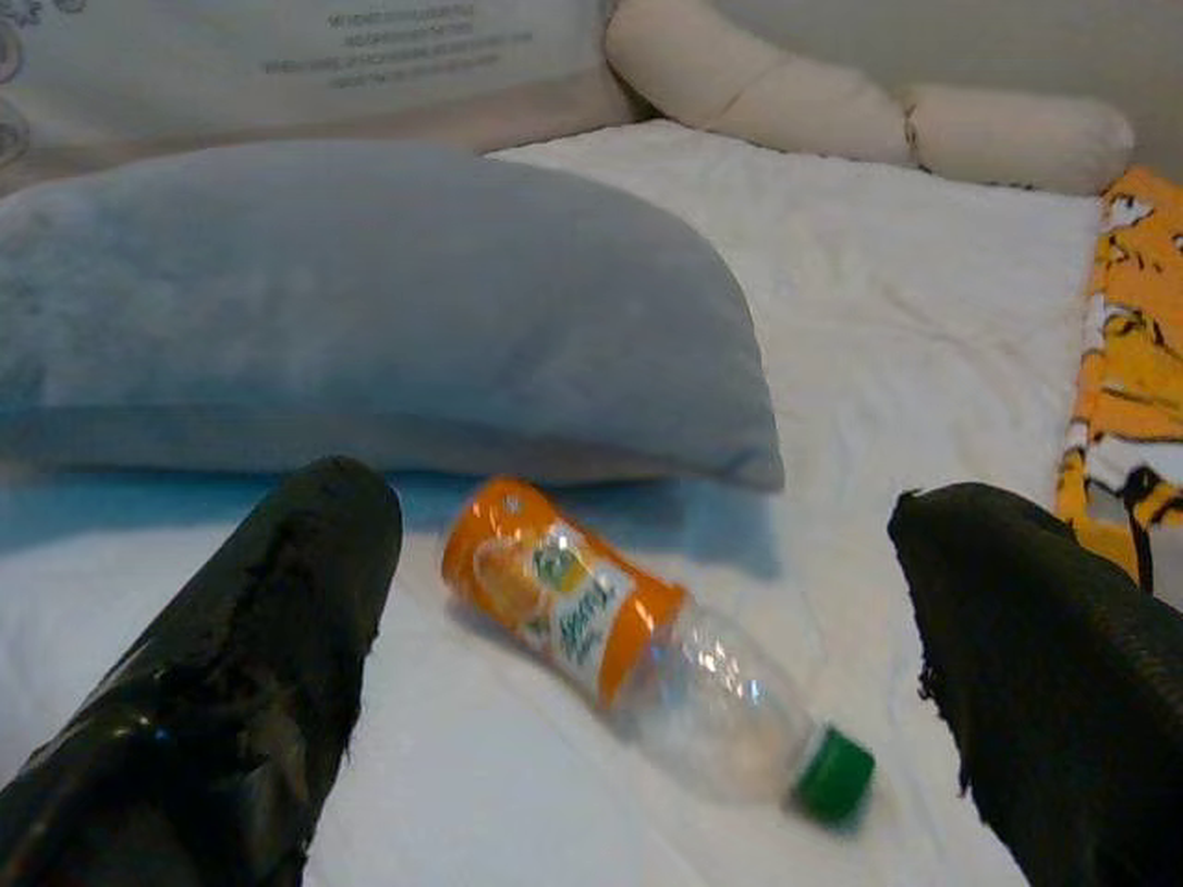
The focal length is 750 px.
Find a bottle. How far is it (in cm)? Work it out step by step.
Pixel: (662, 664)
Edge pixels: (469, 500), (844, 819)
Size in pixels = √((844 − 469)² + (819 − 500)²) = 492 px
True size ≈ 18.3 cm
Depth = focal length × true size ÷ size in pixels = 750 × 18.3 ÷ 492 = 27.9 cm
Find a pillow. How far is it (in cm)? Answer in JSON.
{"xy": [272, 305], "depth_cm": 31.7}
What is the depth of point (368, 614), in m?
0.087
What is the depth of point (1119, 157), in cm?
92.7
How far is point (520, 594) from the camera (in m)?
0.299
